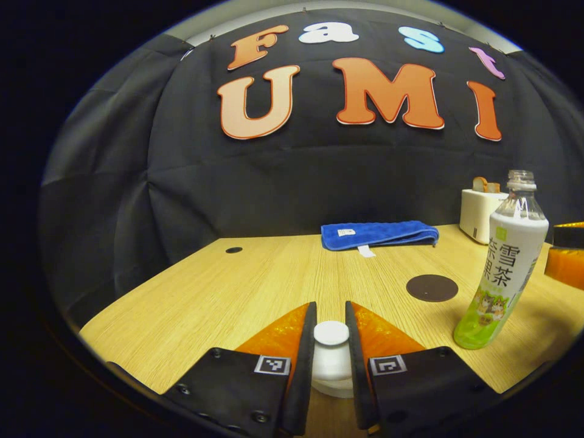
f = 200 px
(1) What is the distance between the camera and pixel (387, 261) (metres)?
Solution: Around 0.418 metres.
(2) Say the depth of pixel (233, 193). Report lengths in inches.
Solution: Around 27.4 inches.
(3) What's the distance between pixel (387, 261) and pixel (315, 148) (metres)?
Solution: Around 0.440 metres.
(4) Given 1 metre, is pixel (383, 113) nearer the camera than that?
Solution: Yes.
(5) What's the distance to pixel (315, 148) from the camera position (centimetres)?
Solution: Around 58.6 centimetres.
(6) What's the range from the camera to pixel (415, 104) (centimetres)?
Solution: Around 42.3 centimetres.
